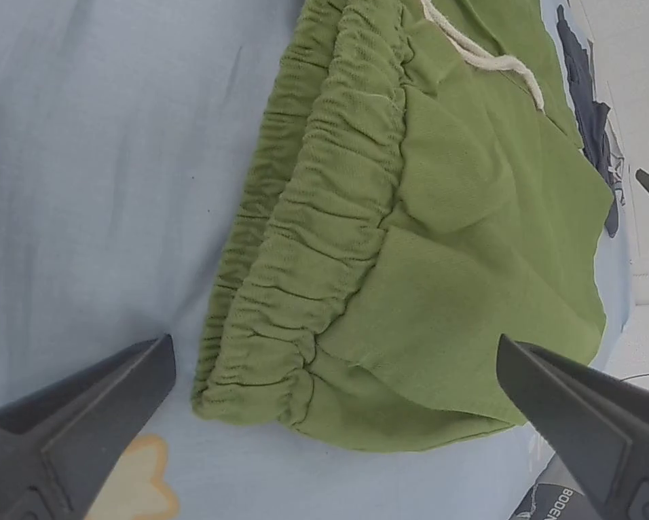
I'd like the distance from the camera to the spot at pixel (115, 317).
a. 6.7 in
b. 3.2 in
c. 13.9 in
b
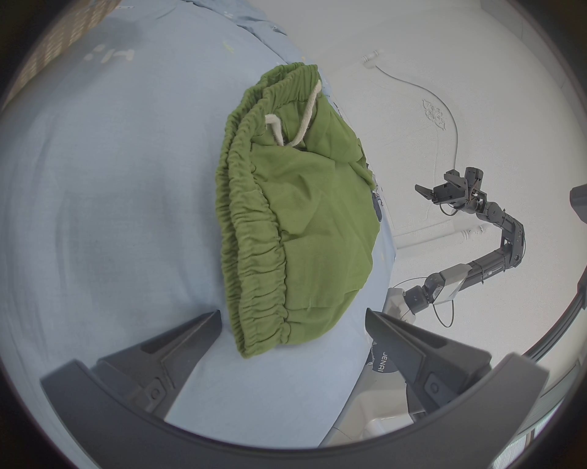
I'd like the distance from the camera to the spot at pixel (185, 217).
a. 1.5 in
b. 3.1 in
b
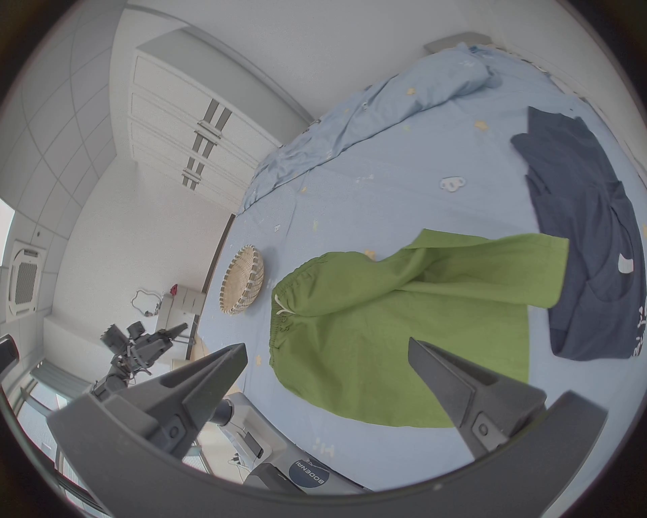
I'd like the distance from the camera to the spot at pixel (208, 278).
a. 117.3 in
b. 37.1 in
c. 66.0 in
a
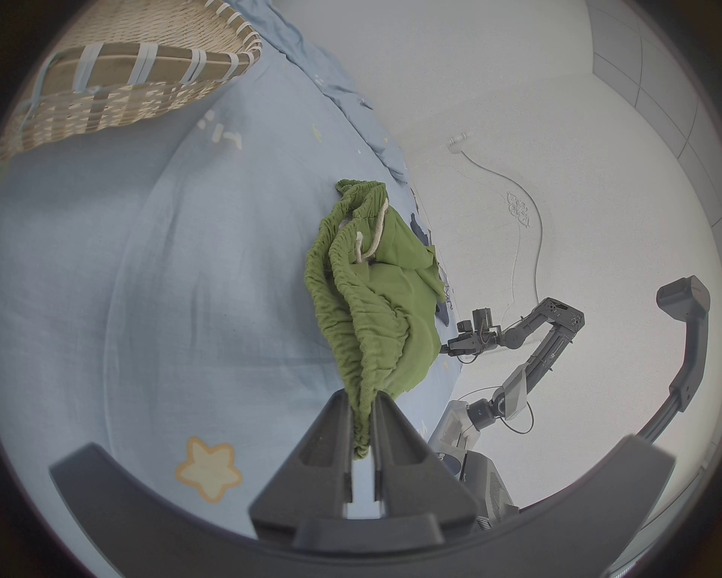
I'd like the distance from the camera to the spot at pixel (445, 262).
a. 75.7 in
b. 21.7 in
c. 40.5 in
c
